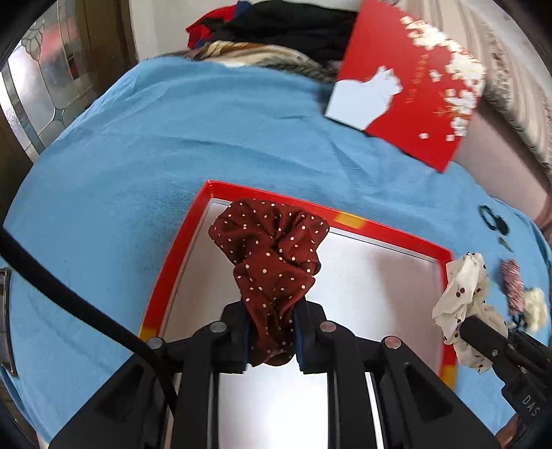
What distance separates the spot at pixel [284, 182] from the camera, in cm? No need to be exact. 21 cm.
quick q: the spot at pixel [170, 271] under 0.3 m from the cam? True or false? True.
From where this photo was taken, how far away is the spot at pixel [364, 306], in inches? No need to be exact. 6 in.
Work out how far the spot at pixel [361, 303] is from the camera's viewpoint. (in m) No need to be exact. 0.16 m.
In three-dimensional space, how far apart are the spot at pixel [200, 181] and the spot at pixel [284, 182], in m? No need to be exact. 0.08 m.
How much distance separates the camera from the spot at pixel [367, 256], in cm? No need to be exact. 18 cm.
